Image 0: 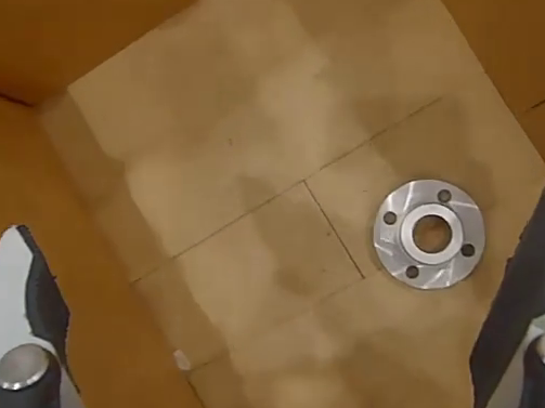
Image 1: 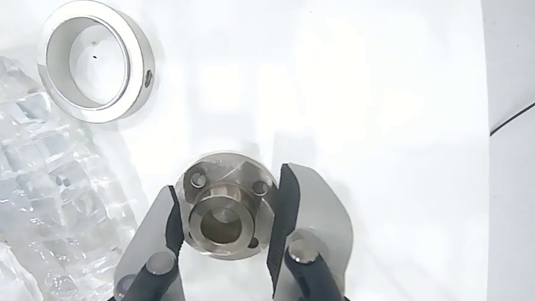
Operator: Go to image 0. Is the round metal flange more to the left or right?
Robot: right
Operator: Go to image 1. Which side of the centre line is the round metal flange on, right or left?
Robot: left
